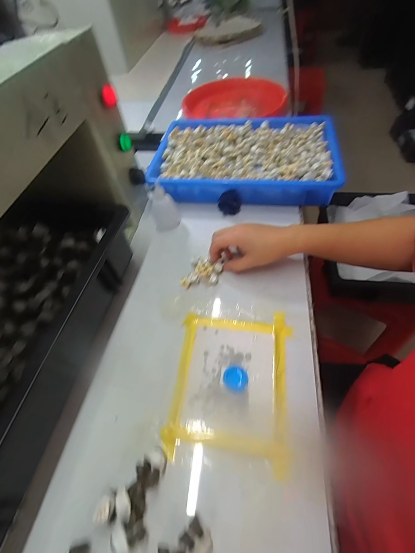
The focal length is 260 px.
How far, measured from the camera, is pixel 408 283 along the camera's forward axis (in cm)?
54.4

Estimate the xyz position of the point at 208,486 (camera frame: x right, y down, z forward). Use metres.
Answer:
(0.001, 0.217, 0.279)

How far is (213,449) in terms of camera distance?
297 millimetres

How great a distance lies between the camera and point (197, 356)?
0.352m

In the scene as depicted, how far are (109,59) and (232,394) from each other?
4.138ft

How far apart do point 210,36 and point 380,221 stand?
50.18 inches

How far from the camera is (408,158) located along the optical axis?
1.733 meters

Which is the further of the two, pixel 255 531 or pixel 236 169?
pixel 236 169

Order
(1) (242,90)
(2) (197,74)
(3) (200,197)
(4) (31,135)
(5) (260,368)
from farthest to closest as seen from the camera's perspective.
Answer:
(2) (197,74) > (1) (242,90) > (3) (200,197) > (5) (260,368) > (4) (31,135)

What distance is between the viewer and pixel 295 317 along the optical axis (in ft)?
1.230

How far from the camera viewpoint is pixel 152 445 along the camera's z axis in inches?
11.63

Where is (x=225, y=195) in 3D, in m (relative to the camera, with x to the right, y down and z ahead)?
(0.035, -0.157, 0.486)

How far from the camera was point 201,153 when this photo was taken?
1.864ft

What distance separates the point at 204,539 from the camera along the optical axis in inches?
9.78

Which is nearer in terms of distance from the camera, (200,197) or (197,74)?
(200,197)

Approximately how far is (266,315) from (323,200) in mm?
251

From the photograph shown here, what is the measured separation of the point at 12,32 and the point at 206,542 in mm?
1924

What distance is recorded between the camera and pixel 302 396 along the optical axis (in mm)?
314

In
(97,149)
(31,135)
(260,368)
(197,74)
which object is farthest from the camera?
(197,74)

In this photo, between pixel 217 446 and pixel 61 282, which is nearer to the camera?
pixel 217 446

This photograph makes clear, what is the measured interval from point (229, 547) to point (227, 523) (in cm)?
1.6

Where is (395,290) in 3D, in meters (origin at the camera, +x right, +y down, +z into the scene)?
(0.414, 0.029, 0.567)

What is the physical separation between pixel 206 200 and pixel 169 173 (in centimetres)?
10.1
